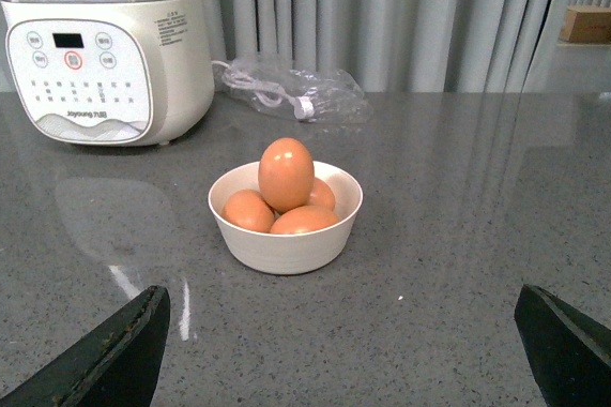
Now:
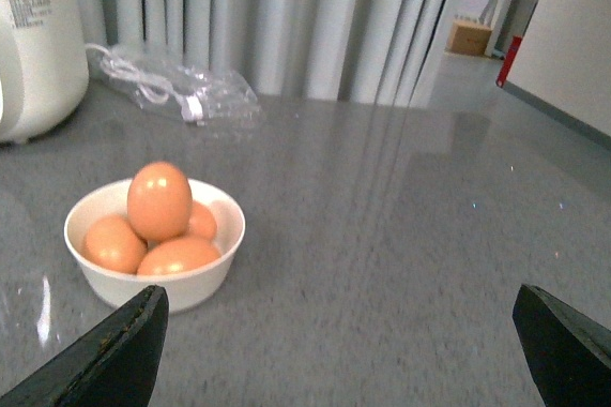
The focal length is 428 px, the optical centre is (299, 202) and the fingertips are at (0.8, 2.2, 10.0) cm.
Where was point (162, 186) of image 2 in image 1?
[289, 158]
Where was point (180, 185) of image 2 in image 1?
[304, 158]
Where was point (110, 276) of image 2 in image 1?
[248, 235]
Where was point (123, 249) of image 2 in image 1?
[256, 214]
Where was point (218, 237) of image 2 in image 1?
[337, 206]
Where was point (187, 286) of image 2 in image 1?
[314, 245]
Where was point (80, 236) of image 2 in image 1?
[221, 204]
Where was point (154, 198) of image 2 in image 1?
[282, 169]
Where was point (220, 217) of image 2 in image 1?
[338, 190]
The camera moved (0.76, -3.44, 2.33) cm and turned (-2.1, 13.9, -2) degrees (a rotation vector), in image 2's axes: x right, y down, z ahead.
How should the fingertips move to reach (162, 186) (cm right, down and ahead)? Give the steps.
In image 1: (289, 158)
Lens distortion: small
Corrected for the turn = (289, 158) rotated by (2.1, -13.9, 2) degrees = (184, 138)
Parallax in y = 138 - 186 = -48 px
Pixels from centre = 138 - 202 = -64 px
Depth = (focal length * move down - pixels from centre * move ahead) / parallax = (428 * (-3.44) - (-64) * 2.33) / (-48) = (-1472.32 - (-149.12)) / (-48) = -1323.2 / (-48) = 27.6 cm
Right of the camera = (x - centre x) * depth / focal length = (162 - 299) * 27.6 / 428 = -8.8 cm
Down from the camera = (y - centre y) * depth / focal length = (186 - 202) * 27.6 / 428 = -1.0 cm
Offset = (right, down, depth) - fingertips = (-8.8, -1.0, 27.6) - (0.8, 2.2, 10.0) = (-9.6, -3.2, 17.6) cm
Between the fingers? no
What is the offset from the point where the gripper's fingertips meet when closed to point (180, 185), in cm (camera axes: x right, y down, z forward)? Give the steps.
In image 1: (304, 158)
Lens distortion: small
Corrected for the turn = (304, 158) rotated by (2.1, -13.9, 2) degrees = (200, 139)
Parallax in y = 139 - 185 = -46 px
Pixels from centre = 139 - 202 = -63 px
Depth = (focal length * move down - pixels from centre * move ahead) / parallax = (428 * (-3.44) - (-63) * 2.33) / (-46) = (-1472.32 - (-146.79)) / (-46) = -1325.53 / (-46) = 28.8 cm
Right of the camera = (x - centre x) * depth / focal length = (180 - 299) * 28.8 / 428 = -8.0 cm
Down from the camera = (y - centre y) * depth / focal length = (185 - 202) * 28.8 / 428 = -1.1 cm
Offset = (right, down, depth) - fingertips = (-8.0, -1.1, 28.8) - (0.8, 2.2, 10.0) = (-8.8, -3.3, 18.8) cm
Between the fingers? no
